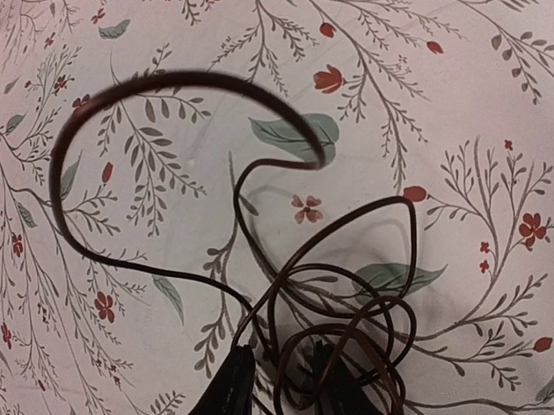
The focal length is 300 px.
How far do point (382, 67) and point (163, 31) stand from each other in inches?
4.19

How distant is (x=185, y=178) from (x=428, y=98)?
0.098 meters

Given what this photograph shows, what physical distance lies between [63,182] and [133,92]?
0.200ft

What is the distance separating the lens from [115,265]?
11.8 centimetres

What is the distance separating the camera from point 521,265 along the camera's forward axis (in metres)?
0.084

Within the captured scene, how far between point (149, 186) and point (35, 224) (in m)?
0.091

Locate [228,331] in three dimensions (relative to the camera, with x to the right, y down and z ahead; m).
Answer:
(-0.018, 0.047, 0.105)

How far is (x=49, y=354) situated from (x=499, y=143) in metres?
0.247

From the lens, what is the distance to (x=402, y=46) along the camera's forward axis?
100mm

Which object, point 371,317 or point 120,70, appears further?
point 120,70

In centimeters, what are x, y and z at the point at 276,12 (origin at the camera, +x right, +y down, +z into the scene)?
(0.0, -8.5, 11.3)

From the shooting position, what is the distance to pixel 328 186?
102 mm

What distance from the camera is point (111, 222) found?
0.396 feet

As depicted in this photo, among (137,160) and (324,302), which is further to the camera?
(137,160)

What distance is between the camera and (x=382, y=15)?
0.102m

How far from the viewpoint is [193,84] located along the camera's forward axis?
0.117 metres

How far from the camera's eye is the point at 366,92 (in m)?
0.102

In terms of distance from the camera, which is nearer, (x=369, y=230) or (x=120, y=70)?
(x=369, y=230)

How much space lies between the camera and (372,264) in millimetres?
96

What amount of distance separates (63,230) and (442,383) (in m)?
0.185

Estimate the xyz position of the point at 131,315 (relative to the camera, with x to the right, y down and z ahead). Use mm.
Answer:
(-64, 47, 115)
